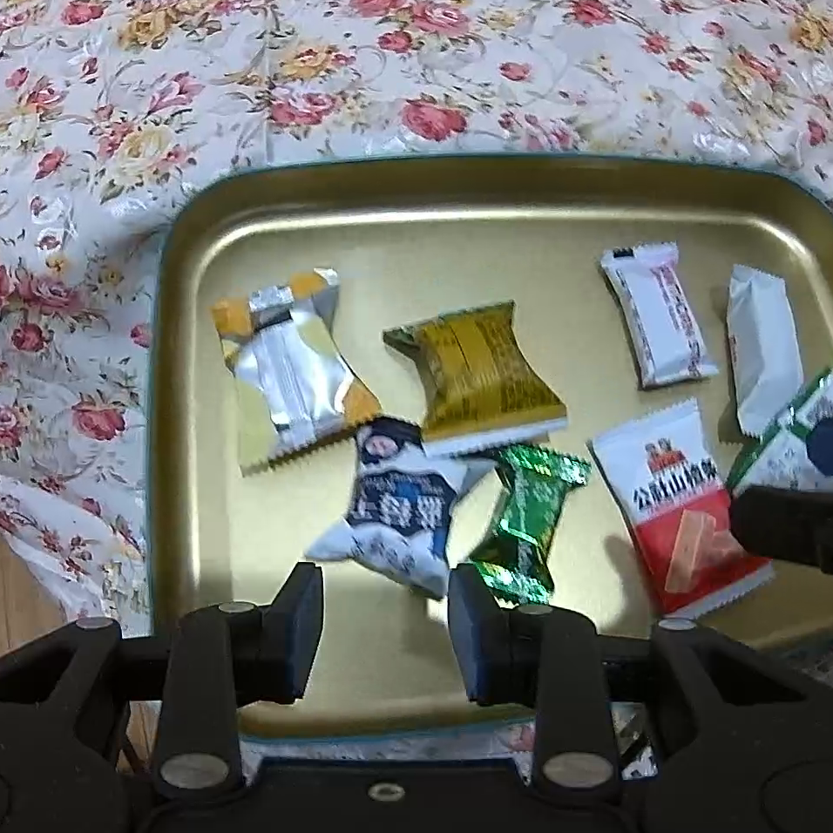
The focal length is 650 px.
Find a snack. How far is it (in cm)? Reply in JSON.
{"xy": [486, 400], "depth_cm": 21.8}
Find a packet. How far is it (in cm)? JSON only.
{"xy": [670, 348], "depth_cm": 24.4}
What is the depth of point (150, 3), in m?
0.280
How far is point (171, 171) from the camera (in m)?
0.248
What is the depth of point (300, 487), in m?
0.237
